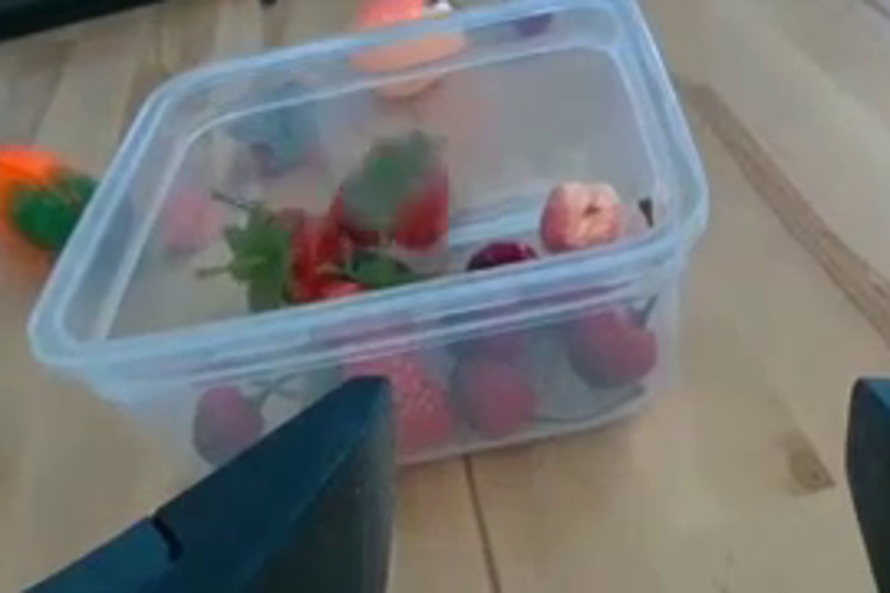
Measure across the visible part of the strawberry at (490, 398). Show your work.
Real span ≈ 2.1 cm
Edge pixels: (453, 398), (535, 398)
Span in the image = 535 − 453 = 82 px
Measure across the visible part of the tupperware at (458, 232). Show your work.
Real span ≈ 16.1 cm
Edge pixels: (31, 327), (704, 179)
Span in the image = √((704 − 31)² + (327 − 179)²) = 689 px
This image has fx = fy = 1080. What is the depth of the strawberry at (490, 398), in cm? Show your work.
Depth = focal length × real span ÷ span in the image = 1080 × 2.1 ÷ 82 = 27.7 cm
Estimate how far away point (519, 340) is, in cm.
25.4
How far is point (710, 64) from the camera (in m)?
0.467
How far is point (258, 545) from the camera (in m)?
0.069
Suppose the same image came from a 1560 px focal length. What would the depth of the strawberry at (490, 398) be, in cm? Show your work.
Depth = focal length × real span ÷ span in the image = 1560 × 2.1 ÷ 82 = 40.0 cm
